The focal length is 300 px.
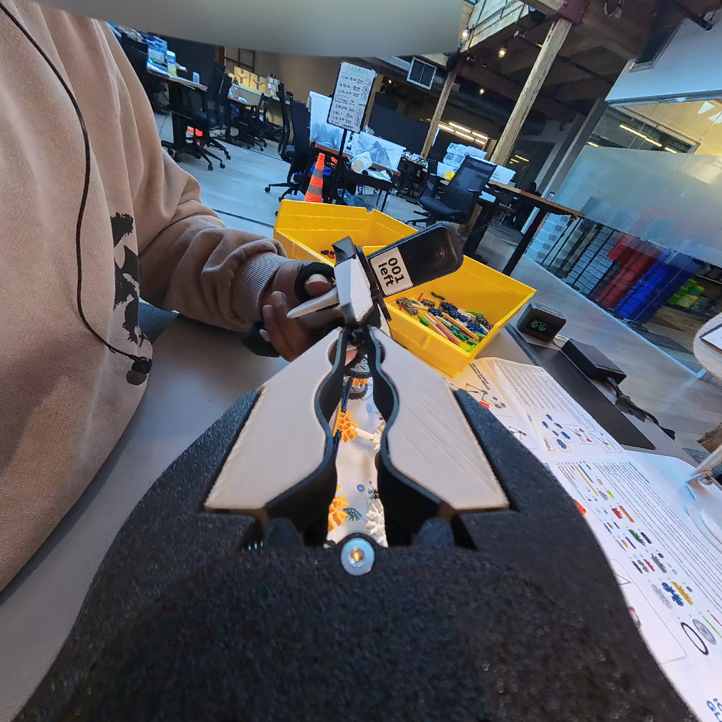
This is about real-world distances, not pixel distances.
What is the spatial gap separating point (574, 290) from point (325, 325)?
5709mm

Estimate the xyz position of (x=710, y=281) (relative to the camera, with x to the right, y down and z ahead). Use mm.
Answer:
(4705, -1064, 4073)

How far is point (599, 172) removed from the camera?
4.660 m

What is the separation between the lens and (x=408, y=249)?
0.901 feet

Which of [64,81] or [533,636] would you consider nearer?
[533,636]

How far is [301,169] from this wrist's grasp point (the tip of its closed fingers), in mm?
3308

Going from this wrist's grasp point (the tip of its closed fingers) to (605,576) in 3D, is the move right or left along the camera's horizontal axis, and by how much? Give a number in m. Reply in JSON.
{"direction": "right", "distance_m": 0.043}

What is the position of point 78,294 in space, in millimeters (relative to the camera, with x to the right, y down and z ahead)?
(-187, -44, 201)

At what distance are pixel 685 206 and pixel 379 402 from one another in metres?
5.515

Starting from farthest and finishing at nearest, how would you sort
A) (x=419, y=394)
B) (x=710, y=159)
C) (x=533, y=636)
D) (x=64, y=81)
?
(x=710, y=159) > (x=64, y=81) > (x=419, y=394) > (x=533, y=636)

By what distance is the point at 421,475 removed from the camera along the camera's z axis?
6.9cm

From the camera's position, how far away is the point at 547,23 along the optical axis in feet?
14.334

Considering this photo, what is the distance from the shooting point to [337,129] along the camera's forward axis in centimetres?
256.9

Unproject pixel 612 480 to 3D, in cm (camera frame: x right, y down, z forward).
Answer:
(30.0, 14.2, 36.1)

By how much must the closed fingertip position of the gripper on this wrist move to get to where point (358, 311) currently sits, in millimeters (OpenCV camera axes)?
(-1, -11, 5)

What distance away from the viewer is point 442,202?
374.0cm

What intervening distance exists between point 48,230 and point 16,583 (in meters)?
0.196

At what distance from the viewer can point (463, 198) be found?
3.459m

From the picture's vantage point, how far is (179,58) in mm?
3791

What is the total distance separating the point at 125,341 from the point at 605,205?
6.141 metres

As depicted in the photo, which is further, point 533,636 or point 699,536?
point 699,536

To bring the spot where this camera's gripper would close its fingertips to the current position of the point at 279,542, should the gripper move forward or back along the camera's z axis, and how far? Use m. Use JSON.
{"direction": "back", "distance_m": 0.096}

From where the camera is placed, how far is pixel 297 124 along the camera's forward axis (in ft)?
8.666

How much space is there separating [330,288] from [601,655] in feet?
0.713

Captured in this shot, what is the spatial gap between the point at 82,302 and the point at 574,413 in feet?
1.910

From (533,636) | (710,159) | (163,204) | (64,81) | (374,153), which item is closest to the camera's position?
(533,636)
